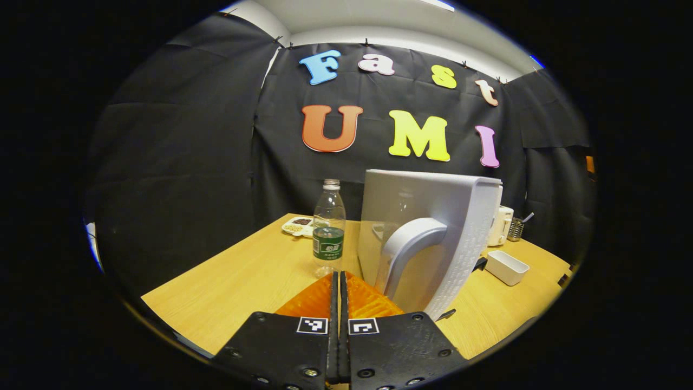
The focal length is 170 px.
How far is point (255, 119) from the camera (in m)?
0.719
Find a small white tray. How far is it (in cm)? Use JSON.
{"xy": [294, 229], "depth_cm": 52.9}
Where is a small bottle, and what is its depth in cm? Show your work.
Pixel: (331, 214)
Edge pixels: (313, 228), (345, 228)
Apparent span = 345 - 313 = 32 px
Actual span ≈ 5.6 cm
Distance = focal length × actual span / apparent span = 170 × 5.6 / 32 = 29.7 cm
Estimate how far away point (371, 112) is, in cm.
78.0
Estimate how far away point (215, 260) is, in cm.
29.1
